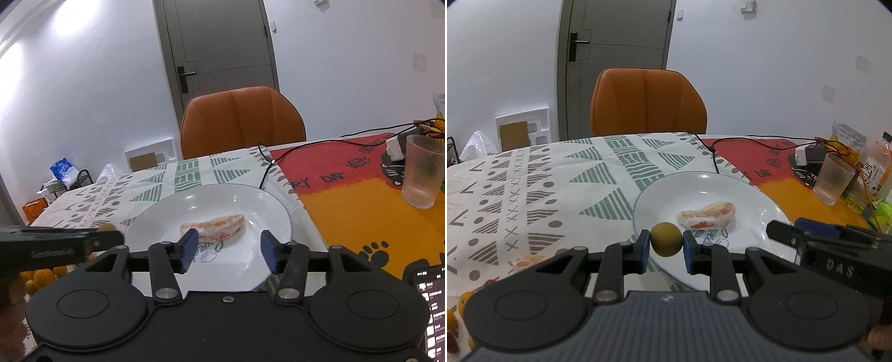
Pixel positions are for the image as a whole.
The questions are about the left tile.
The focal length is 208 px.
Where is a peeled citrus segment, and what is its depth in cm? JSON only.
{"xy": [215, 229], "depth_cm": 24.6}
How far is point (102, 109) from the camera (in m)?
1.483
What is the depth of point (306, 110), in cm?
126.0
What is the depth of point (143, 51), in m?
1.330
